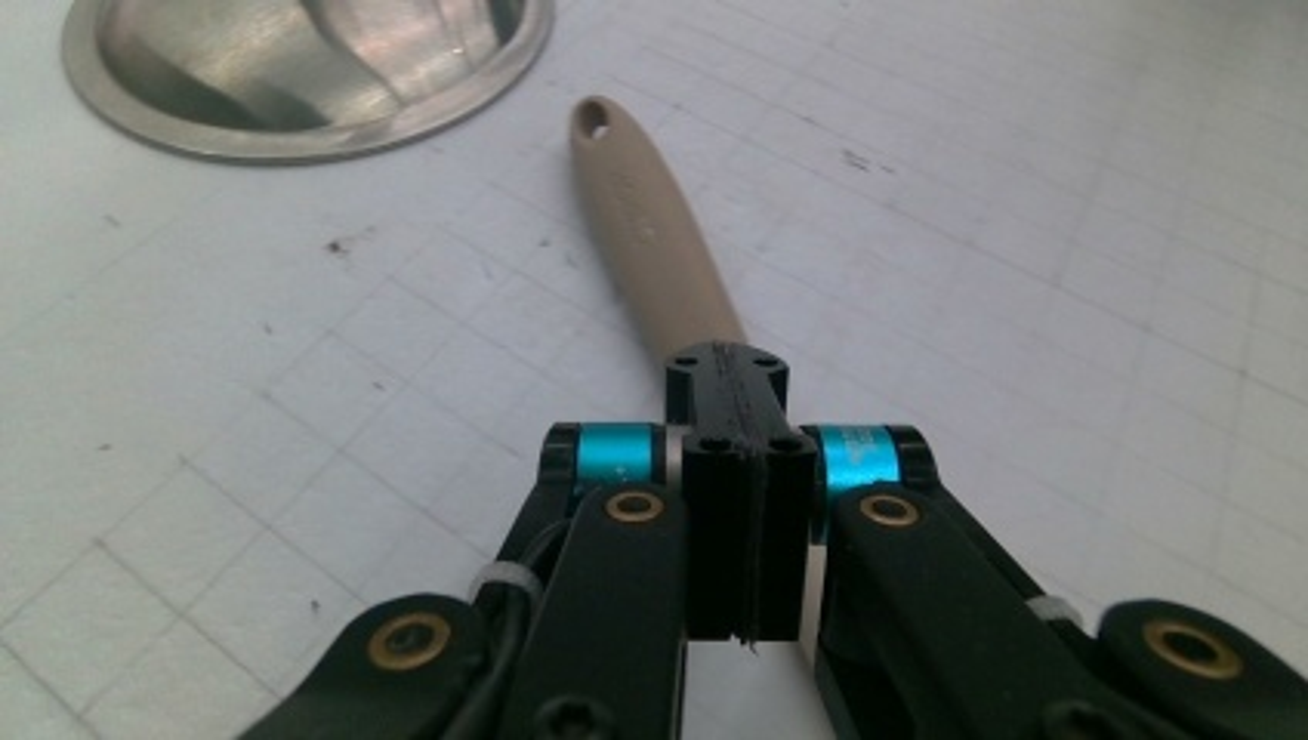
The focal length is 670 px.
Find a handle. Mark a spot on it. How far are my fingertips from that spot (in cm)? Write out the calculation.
Where the fingertips would meet: at (711, 414), depth ≈ 11.4 cm
Handle: at (655, 257), depth ≈ 15.8 cm
Forward = object depth - fingertip depth = 15.8 - 11.4 = 4.4 cm
Right of the fingertips ≈ -0.9 cm
Down from the fingertips ≈ -3.4 cm
Total distance = sqrt(forward^2 + right^2 + down^2) = sqrt(4.4^2 + (-0.9)^2 + (-3.4)^2) = 5.6 cm
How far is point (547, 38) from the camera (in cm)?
22.0
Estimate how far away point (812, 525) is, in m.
0.07
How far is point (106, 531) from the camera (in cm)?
13.0
